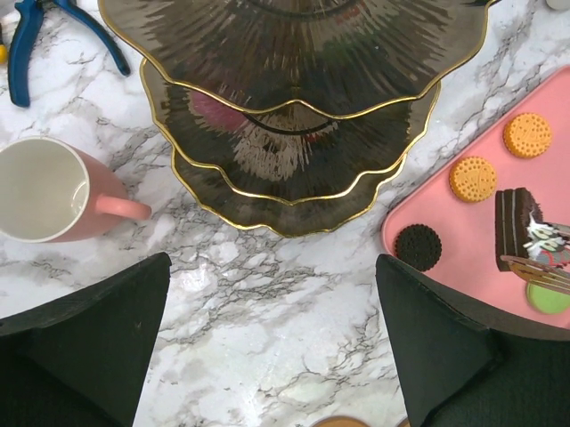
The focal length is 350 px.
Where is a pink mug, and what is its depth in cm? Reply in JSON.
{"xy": [60, 195], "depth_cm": 33.7}
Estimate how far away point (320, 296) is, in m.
0.364
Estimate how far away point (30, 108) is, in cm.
36.8
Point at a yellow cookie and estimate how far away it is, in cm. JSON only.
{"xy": [472, 175], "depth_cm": 36.4}
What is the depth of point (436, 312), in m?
0.089
